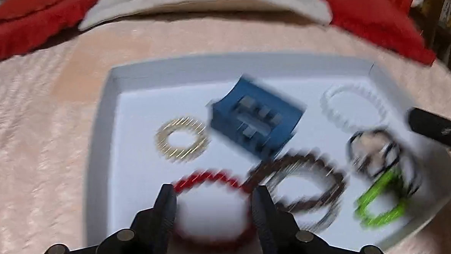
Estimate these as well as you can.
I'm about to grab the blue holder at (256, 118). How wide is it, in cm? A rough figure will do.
6
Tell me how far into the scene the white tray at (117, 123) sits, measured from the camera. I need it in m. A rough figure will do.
0.20
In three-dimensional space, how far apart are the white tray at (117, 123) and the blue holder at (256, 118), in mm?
123
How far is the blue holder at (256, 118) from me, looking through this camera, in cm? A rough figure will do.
18
